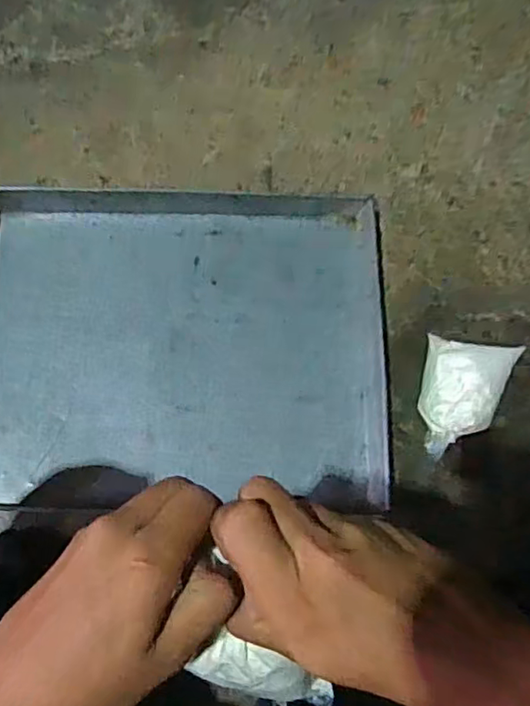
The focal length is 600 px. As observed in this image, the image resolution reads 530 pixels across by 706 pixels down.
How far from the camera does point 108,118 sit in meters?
0.885

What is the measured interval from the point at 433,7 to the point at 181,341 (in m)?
0.642

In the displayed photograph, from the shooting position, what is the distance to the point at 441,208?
0.932 metres

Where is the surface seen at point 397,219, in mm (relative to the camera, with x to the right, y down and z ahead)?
(167, -170, 918)

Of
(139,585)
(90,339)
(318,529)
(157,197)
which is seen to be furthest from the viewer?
(157,197)

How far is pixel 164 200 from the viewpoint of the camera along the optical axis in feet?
2.790

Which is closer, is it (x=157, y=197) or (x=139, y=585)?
(x=139, y=585)

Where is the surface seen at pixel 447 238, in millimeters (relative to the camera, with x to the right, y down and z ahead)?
(234, -142, 921)

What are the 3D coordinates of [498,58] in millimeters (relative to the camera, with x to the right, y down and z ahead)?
(316, -407, 1036)

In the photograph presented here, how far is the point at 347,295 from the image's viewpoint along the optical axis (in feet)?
2.767

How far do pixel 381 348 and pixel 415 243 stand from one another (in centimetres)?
19.0

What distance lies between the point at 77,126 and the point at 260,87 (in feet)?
0.876

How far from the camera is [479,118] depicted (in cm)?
99.7

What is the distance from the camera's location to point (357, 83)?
0.973 m

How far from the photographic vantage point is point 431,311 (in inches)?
34.50

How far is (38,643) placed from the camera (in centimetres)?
22.0

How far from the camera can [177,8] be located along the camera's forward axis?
96.0 centimetres

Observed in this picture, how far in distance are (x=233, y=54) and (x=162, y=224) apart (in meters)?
0.287

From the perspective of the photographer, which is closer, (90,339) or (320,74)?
(90,339)

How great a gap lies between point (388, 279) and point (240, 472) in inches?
13.13

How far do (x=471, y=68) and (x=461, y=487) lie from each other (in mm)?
613

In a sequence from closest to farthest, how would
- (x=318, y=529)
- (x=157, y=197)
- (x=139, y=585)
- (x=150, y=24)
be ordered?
(x=139, y=585) → (x=318, y=529) → (x=157, y=197) → (x=150, y=24)

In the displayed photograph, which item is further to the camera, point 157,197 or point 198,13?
point 198,13
